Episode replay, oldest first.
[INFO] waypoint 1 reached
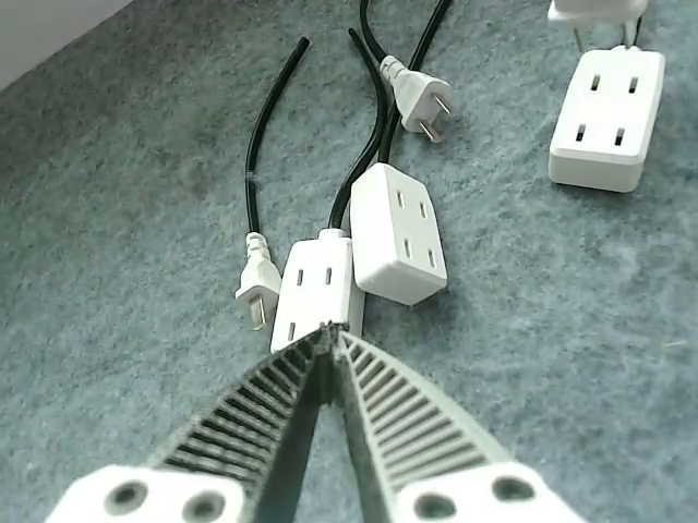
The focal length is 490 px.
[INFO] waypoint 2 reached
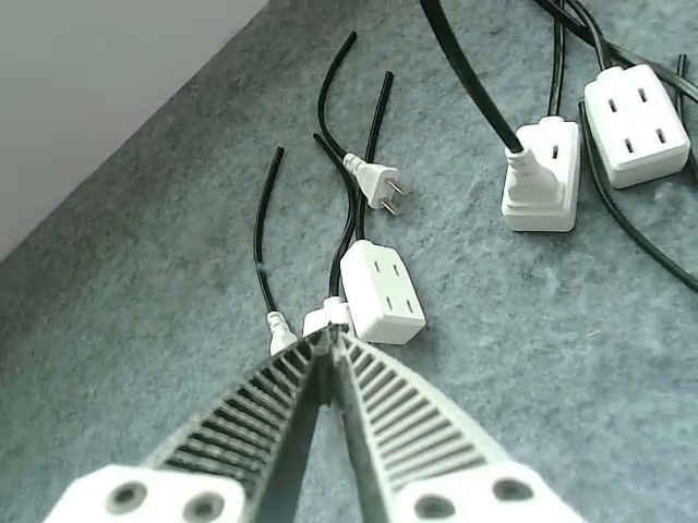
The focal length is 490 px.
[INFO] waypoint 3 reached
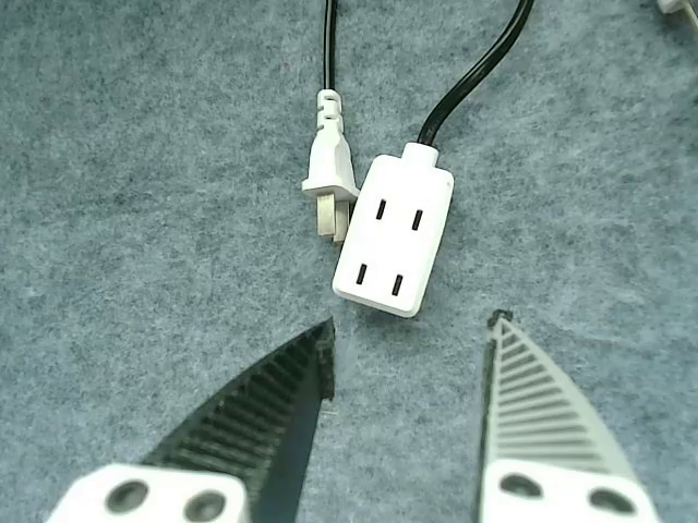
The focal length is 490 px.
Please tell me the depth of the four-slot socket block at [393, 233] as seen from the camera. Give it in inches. around 6.2 in
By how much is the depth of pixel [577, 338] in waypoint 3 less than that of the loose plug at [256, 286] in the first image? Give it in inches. 1.1 in
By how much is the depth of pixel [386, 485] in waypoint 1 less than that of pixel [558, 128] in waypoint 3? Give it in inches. 3.6 in
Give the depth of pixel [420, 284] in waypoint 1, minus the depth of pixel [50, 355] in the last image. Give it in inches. -1.3 in
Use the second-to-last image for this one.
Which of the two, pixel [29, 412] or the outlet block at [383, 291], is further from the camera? pixel [29, 412]
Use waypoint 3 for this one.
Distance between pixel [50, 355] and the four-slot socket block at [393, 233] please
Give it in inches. around 6.0 in
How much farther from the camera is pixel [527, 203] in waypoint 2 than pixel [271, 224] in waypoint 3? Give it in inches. 1.2 in
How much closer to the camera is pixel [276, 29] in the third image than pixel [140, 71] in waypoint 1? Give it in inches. 5.8 in
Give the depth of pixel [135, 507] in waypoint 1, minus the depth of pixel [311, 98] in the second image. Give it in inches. -11.1 in
